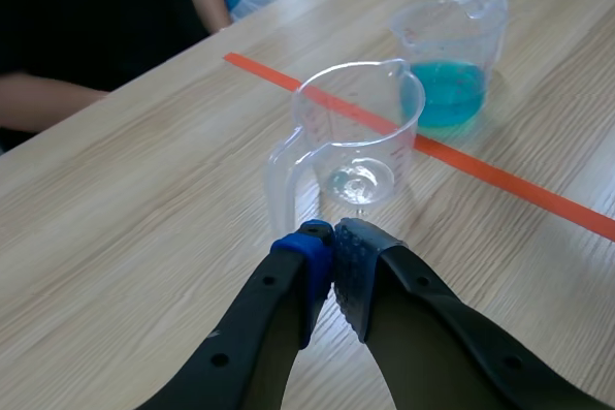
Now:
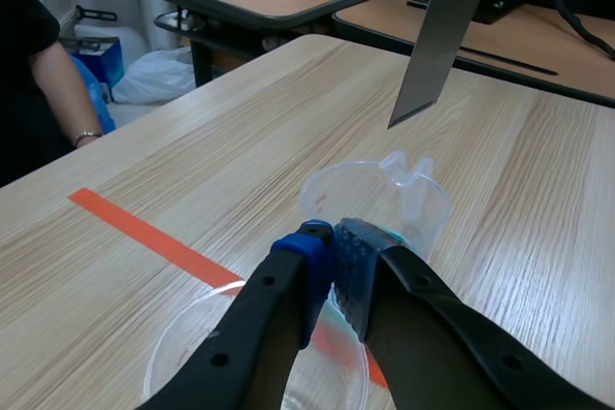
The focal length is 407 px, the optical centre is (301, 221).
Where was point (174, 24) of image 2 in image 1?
out of view
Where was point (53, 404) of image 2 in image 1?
[226, 166]
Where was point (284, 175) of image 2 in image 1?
[384, 37]
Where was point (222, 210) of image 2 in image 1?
[333, 63]
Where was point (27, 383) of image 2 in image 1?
[210, 156]
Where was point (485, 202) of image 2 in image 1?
[567, 51]
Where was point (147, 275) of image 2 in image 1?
[279, 102]
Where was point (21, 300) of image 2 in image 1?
[199, 116]
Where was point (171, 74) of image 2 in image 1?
out of view
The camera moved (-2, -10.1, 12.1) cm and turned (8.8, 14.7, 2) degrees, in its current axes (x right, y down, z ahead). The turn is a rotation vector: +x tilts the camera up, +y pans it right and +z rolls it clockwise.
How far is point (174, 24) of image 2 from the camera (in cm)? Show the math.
In image 1: out of view, so can't triangulate
Estimated depth ≈ 121.6 cm
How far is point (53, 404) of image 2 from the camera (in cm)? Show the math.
In image 1: (226, 166)
Lens distortion: small
Corrected for the turn = (226, 166) rotated by (-8.8, -14.7, -2) degrees = (110, 232)
Parallax in y = 232 - 404 = -172 px
Pixels from centre = 232 - 221 = 11 px
Depth = (focal length · move down - pixels from centre · move ahead) / parallax = (407 · (-10.1) - 11 · 12.1) / (-172) = (-4110.7 - 133.1) / (-172) = -4243.8 / (-172) = 24.7 cm
